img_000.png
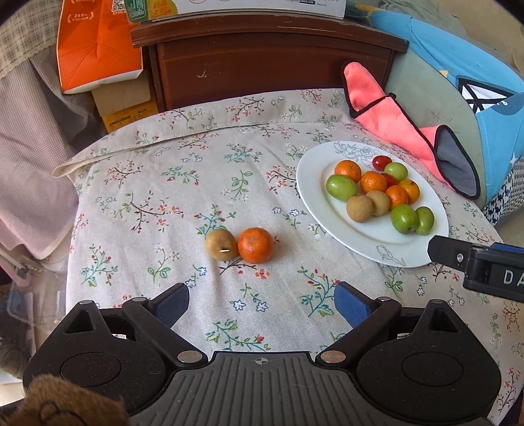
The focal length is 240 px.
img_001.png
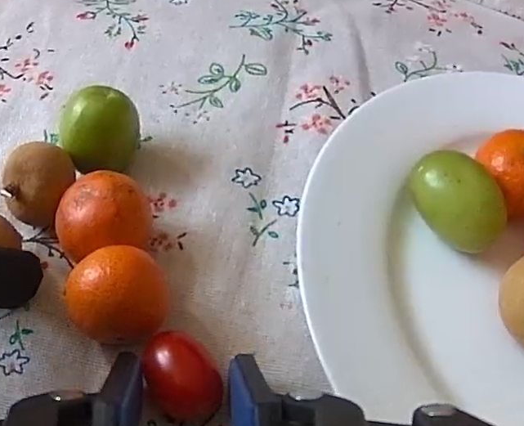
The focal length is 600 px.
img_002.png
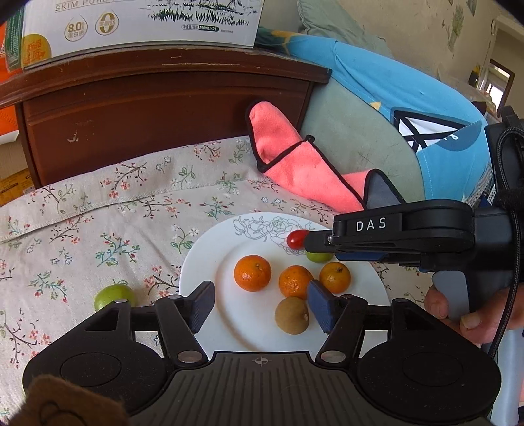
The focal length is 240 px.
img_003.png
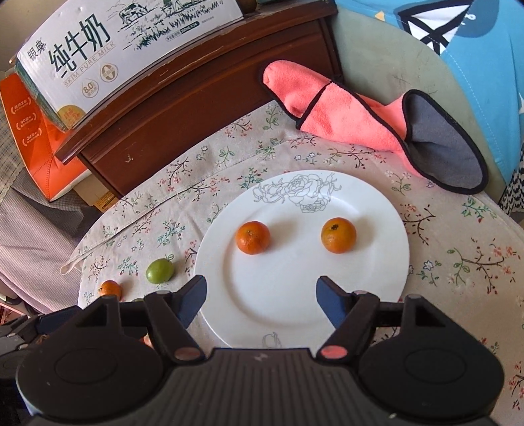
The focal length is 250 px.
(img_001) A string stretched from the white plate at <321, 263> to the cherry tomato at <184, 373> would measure 5.4 centimetres.
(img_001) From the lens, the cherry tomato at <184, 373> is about 16.0 centimetres away.
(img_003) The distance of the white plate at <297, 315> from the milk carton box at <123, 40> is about 44.1 centimetres.
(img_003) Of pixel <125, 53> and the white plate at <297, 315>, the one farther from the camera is pixel <125, 53>.
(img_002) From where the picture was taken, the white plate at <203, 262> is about 22.2 centimetres away.
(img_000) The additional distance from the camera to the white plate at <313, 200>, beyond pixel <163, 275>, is 4.1 centimetres.
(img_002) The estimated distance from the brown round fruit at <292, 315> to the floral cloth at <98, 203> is 25.6 centimetres.
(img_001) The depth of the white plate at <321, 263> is 18.5 centimetres.
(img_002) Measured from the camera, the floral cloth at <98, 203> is 25.1 centimetres away.
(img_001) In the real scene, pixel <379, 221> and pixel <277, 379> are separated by 6.5 centimetres, point to point.
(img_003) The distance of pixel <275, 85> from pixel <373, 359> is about 36.5 centimetres.
